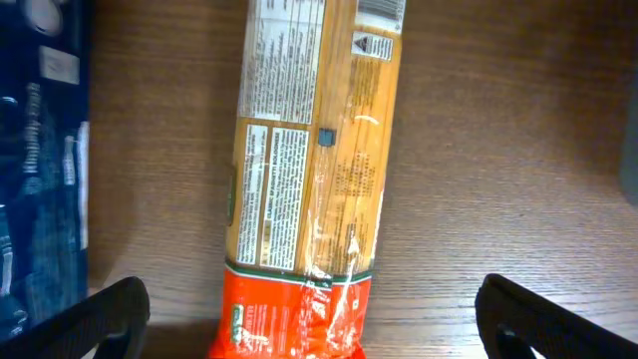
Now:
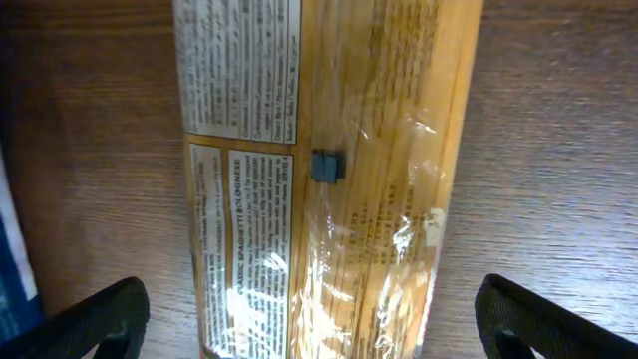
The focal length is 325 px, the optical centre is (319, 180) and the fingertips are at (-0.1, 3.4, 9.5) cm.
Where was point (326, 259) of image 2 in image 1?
[323, 191]
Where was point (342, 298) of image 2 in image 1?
[331, 216]
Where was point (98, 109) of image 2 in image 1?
[166, 109]
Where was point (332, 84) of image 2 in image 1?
[331, 95]
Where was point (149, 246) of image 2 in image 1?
[184, 208]
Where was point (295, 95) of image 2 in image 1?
[312, 99]
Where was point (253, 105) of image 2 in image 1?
[290, 103]
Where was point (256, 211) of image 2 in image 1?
[285, 163]
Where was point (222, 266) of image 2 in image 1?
[259, 200]
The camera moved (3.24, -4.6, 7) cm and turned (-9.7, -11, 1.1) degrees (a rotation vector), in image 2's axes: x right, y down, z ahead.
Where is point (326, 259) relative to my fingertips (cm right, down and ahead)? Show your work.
In image 1: (323, 191)
Lens distortion: small
Corrected for the turn = (323, 191) rotated by (9.7, 11, -1.1) degrees = (386, 134)
Shift in y = 134 - 259 = -125 px
Pixels from centre = 134 - 180 = -46 px
Depth = (focal length · move down - pixels from centre · move ahead) / shift = (325 · (-4.6) - (-46) · 7) / (-125) = (-1495 - (-322)) / (-125) = -1173 / (-125) = 9.4 cm
Right of the camera = (x - centre x) · depth / focal length = (326 - 319) · 9.4 / 325 = 0.2 cm
Down from the camera = (y - centre y) · depth / focal length = (259 - 180) · 9.4 / 325 = 2.3 cm
From the fingertips = (right, down, depth) - fingertips = (0.2, 2.3, 9.4) - (-0.1, 3.4, 9.5) = (0.3, -1.1, -0.1) cm
Would closing now pinch that exact spot? maybe
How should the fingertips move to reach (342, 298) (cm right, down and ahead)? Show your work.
In image 1: (331, 216)
Lens distortion: small
Corrected for the turn = (331, 216) rotated by (9.7, 11, -1.1) degrees = (395, 160)
Shift in y = 160 - 298 = -138 px
Pixels from centre = 160 - 180 = -20 px
Depth = (focal length · move down - pixels from centre · move ahead) / shift = (325 · (-4.6) - (-20) · 7) / (-138) = (-1495 - (-140)) / (-138) = -1355 / (-138) = 9.8 cm
Right of the camera = (x - centre x) · depth / focal length = (342 - 319) · 9.8 / 325 = 0.7 cm
Down from the camera = (y - centre y) · depth / focal length = (298 - 180) · 9.8 / 325 = 3.6 cm
From the fingertips = (right, down, depth) - fingertips = (0.7, 3.6, 9.8) - (-0.1, 3.4, 9.5) = (0.8, 0.2, 0.3) cm
Would closing now pinch that exact spot? yes
